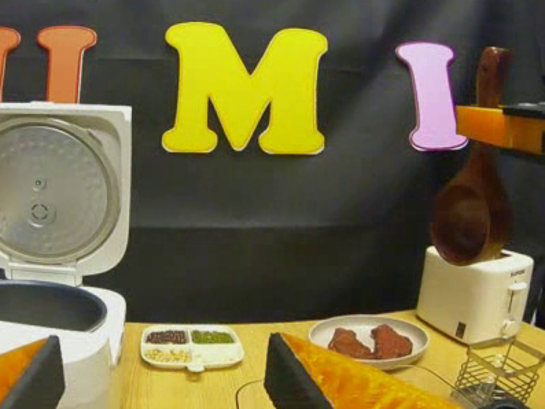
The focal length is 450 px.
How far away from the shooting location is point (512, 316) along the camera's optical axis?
669mm

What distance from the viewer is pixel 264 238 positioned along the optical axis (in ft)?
3.107

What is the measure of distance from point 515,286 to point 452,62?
660mm

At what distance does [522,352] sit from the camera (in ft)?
2.095

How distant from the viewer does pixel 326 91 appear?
3.096ft

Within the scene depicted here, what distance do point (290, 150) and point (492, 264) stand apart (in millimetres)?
496

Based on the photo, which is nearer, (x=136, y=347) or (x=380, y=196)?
(x=136, y=347)

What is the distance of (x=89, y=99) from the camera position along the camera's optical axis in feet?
2.682

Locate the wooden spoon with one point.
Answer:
[474, 209]

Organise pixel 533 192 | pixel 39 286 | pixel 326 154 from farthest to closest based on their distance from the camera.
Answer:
pixel 533 192 → pixel 326 154 → pixel 39 286

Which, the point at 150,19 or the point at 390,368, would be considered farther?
the point at 150,19

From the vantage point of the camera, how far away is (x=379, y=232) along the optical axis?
1.022 metres

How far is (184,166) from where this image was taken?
34.94 inches

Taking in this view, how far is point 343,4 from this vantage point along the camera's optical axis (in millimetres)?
922

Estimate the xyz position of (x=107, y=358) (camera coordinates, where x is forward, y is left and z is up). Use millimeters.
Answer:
(317, 125, -145)

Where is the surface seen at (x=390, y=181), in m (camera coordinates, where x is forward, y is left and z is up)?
(1.011, -0.280, 0.054)

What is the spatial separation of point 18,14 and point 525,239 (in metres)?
1.422

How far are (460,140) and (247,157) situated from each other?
1.799 feet

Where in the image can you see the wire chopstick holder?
[497, 368]
